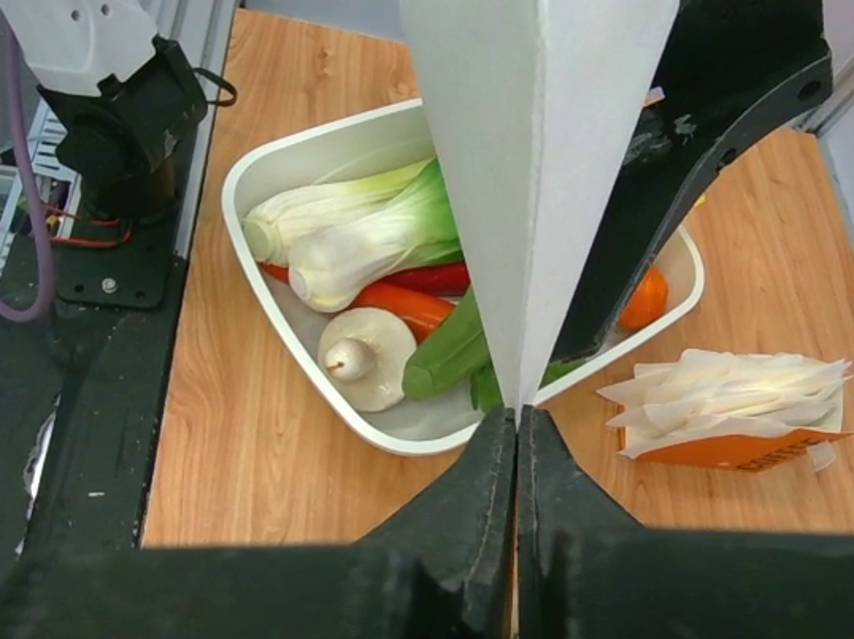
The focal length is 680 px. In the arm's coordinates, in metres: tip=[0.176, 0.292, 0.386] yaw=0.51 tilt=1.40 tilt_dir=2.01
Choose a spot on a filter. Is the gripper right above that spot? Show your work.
Filter: at (534, 130)
Where the gripper would land: (317, 629)
Gap right in the picture ≈ -0.002 m
Gap up in the picture ≈ 0.058 m
Picture right, in the arm's axes = (cos(yaw), sin(yaw)) = (cos(0.51), sin(0.51)) = (0.873, 0.488)
Picture up, in the arm's axes = (-sin(yaw), cos(yaw)) = (-0.488, 0.873)
Move = gap right × picture right + gap up × picture up = -0.002 × (0.873, 0.488) + 0.058 × (-0.488, 0.873) = (-0.030, 0.050) m
Goal = tip + move = (0.176, 0.292) + (-0.030, 0.050) = (0.146, 0.342) m
Length of the move = √((-0.030)² + 0.050²) = 0.058 m
Lined up (within 0.02 m)? 0.058 ≥ 0.02, so no
